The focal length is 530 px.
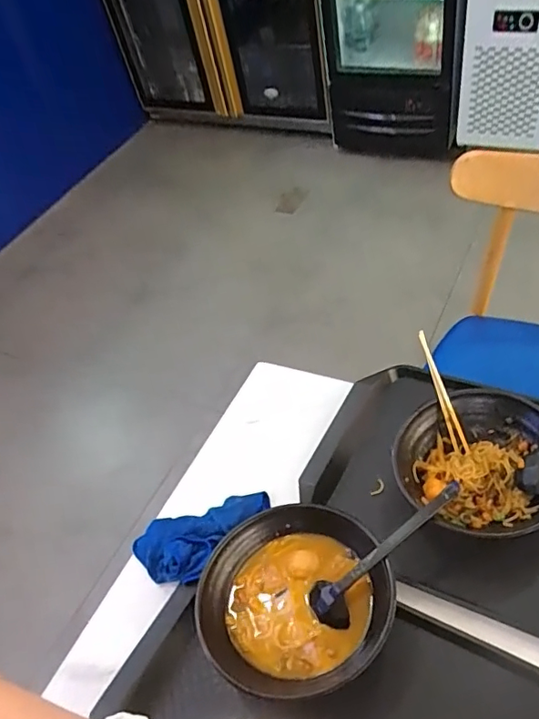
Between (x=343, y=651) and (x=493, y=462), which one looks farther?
(x=493, y=462)

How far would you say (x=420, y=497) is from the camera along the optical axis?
1.839 ft

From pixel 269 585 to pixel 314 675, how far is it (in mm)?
101

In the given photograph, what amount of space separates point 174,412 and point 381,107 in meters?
1.756

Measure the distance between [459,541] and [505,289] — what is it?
4.608 ft

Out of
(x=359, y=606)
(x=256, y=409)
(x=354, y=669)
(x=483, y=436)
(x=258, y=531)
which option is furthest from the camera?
(x=256, y=409)

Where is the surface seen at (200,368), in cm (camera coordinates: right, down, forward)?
(-25.2, 6.3, 211.6)

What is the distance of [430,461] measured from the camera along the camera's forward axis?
60.0 cm

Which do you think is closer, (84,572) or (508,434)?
(508,434)

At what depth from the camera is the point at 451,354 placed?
1182 millimetres

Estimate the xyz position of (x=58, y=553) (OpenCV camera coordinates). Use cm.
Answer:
(-61.1, 58.7, 157.0)

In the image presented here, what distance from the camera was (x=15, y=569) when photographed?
5.157 feet

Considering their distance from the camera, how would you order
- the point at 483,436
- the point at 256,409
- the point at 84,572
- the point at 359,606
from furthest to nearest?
the point at 84,572 → the point at 256,409 → the point at 483,436 → the point at 359,606

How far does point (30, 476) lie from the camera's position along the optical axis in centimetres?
194.0

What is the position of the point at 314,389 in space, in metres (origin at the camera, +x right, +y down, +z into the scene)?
(0.066, 0.050, 0.745)

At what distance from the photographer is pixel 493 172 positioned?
1020 mm

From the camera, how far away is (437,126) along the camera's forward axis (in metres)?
2.601

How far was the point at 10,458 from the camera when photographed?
1.984 meters

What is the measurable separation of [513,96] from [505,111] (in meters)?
0.071

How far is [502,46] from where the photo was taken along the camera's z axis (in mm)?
2188

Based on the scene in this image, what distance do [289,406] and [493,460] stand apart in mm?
286

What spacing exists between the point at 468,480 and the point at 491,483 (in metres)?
0.026
